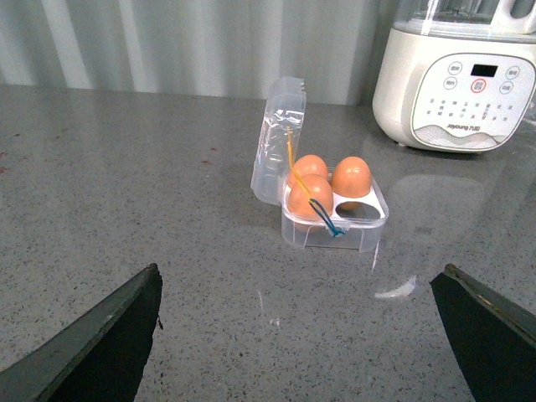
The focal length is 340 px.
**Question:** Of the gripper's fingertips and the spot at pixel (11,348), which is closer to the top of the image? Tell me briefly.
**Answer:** The gripper's fingertips are nearer the top of the image than the spot at pixel (11,348).

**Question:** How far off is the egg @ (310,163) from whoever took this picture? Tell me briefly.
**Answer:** The depth is 33.9 cm.

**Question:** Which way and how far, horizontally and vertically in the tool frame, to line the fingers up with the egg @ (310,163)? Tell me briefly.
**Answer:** Go 3.5 cm right and 6.3 cm down.

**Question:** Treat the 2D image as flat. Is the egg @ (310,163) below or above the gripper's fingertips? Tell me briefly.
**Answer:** In the 2D image, the egg @ (310,163) is above the gripper's fingertips.

